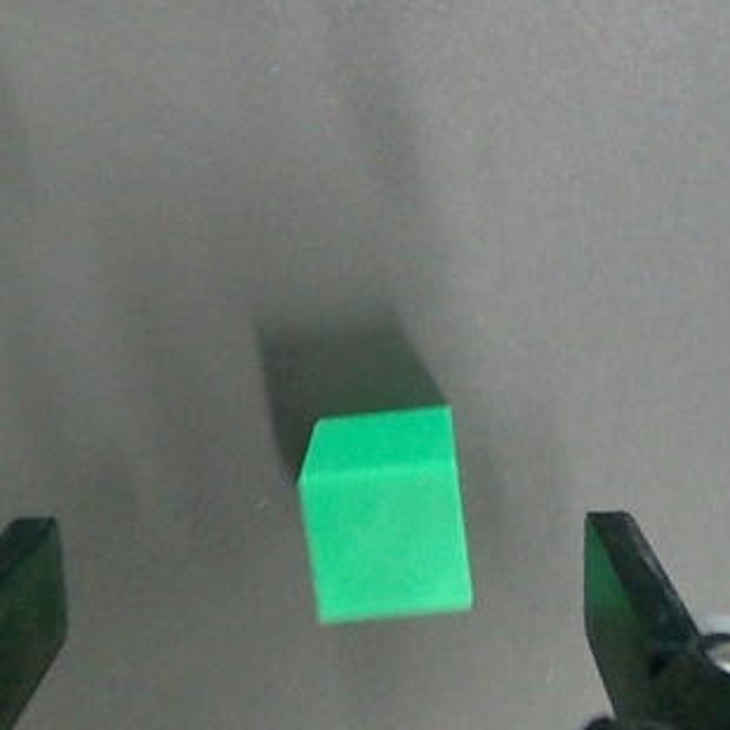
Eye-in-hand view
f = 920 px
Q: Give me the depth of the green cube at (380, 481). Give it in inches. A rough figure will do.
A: 8 inches
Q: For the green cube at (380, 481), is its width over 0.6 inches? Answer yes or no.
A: yes
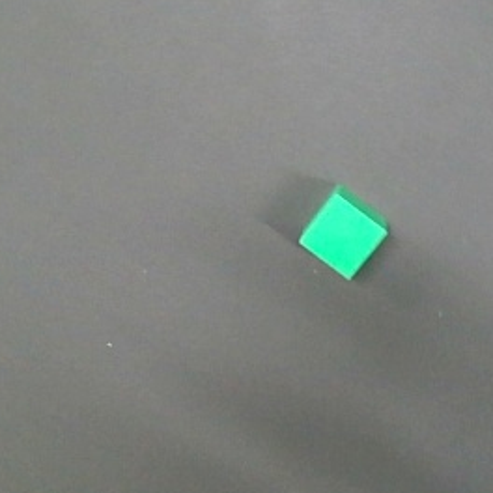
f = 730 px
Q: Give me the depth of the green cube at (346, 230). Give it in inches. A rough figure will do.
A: 16 inches
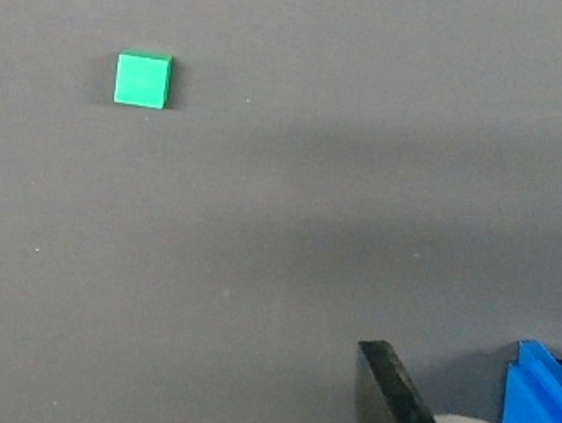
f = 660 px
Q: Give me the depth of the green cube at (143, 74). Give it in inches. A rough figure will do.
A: 19 inches
